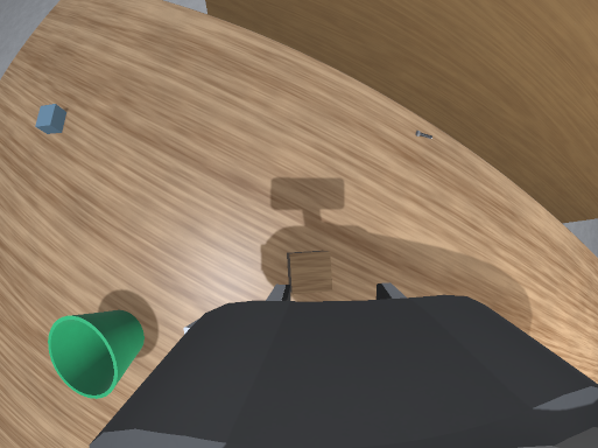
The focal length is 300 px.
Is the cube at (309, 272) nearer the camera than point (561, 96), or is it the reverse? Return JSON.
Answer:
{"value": "cube at (309, 272)"}
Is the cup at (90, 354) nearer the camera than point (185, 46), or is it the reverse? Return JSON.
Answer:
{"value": "cup at (90, 354)"}
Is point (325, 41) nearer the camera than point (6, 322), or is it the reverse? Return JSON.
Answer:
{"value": "point (6, 322)"}
